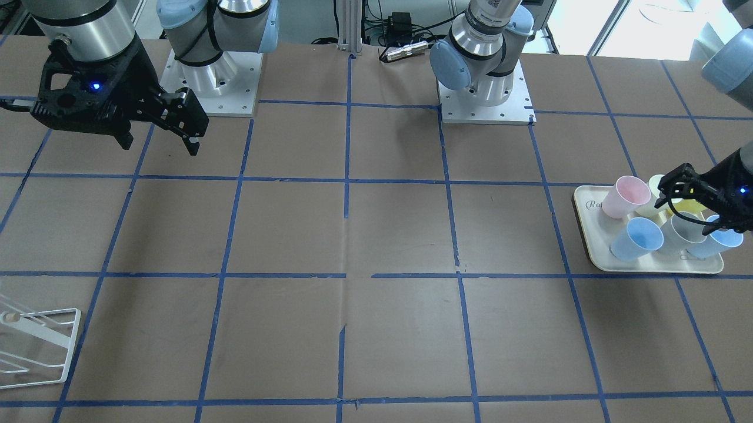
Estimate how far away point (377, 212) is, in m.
0.93
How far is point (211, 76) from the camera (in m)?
1.03
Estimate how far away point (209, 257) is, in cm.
85.9
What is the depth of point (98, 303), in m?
0.80
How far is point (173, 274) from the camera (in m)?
0.84
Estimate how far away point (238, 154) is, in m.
0.99
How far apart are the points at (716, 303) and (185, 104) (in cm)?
105.8
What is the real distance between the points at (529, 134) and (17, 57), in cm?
139.3
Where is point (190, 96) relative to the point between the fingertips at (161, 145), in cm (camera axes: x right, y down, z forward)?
7.4, -4.6, -7.4
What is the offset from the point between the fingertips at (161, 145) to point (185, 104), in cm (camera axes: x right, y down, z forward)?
7.3, -3.3, -8.6
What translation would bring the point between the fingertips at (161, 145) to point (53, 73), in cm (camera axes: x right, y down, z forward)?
-1.7, -4.2, -16.5
